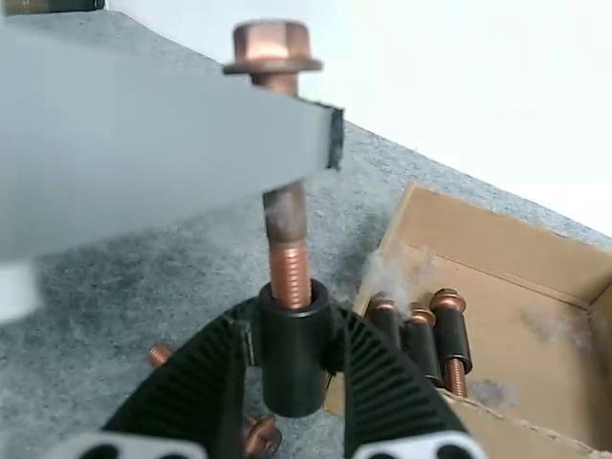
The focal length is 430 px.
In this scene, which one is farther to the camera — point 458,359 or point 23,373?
point 458,359

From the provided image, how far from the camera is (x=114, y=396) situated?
19.2 centimetres

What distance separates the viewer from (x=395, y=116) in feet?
1.546

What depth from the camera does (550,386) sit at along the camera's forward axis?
245 mm

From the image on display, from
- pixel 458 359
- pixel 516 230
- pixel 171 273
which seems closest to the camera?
pixel 458 359

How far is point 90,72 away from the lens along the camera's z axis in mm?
43

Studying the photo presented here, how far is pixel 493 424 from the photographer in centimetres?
17.0

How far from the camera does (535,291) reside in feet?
1.012

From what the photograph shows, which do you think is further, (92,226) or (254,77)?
(254,77)

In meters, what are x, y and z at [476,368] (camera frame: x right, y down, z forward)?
(0.090, 0.078, 0.245)

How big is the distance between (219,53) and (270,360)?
546mm

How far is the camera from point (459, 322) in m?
0.248

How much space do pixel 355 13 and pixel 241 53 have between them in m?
0.409

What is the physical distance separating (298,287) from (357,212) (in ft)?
0.824

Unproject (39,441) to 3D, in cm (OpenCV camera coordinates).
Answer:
(-11.0, 8.4, 17.1)

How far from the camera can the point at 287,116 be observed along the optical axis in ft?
0.244

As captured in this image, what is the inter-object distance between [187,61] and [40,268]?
395 millimetres

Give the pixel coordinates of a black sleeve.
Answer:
[289,378]
